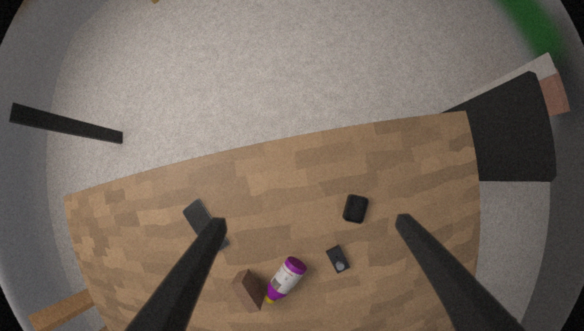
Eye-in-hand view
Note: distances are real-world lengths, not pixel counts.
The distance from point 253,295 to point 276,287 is 0.07 m.
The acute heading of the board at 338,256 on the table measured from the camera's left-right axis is 63 degrees.
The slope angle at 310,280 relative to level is 0 degrees.
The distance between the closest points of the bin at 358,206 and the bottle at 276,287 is 0.15 m.
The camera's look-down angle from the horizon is 86 degrees.
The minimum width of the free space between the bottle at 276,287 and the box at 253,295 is 0.01 m.
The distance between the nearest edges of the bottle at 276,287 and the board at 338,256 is 0.06 m.
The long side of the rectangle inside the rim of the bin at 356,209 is 0.06 m.
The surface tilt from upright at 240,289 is 90 degrees.
